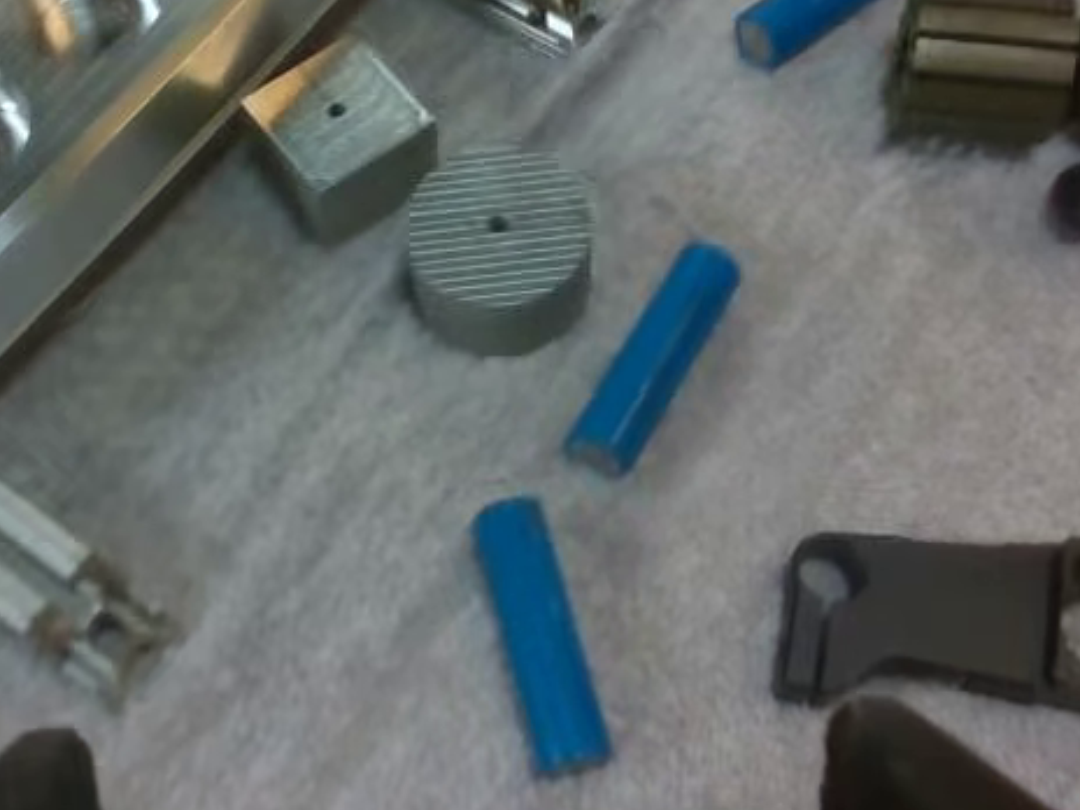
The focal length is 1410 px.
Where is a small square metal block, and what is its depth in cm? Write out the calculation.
Location: (350, 136)
Edges: (301, 65), (393, 211)
Size in the image = √((393 − 301)² + (211 − 65)²) = 173 px
True size ≈ 4.8 cm
Depth = focal length × true size / size in the image = 1410 × 4.8 / 173 = 39.1 cm
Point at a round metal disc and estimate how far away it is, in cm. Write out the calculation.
Location: (499, 217)
Edges: (501, 152), (501, 354)
Size in the image = 354 − 152 = 202 px
True size ≈ 5.4 cm
Depth = focal length × true size / size in the image = 1410 × 5.4 / 202 = 37.7 cm
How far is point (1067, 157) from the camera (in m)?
0.393
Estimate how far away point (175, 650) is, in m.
0.356
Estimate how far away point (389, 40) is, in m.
0.437
